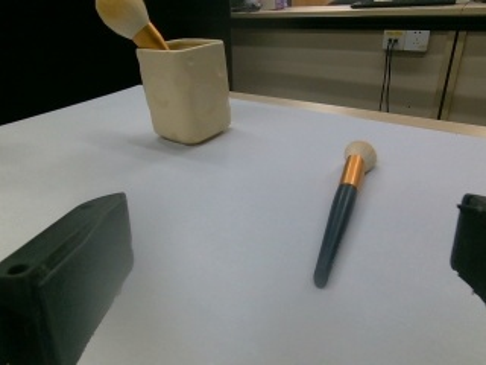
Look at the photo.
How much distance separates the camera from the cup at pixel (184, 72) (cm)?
34.8cm
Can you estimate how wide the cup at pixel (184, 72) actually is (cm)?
9.4cm
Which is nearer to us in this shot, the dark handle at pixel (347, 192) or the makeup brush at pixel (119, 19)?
the dark handle
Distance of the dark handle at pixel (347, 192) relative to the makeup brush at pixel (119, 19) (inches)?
11.4in
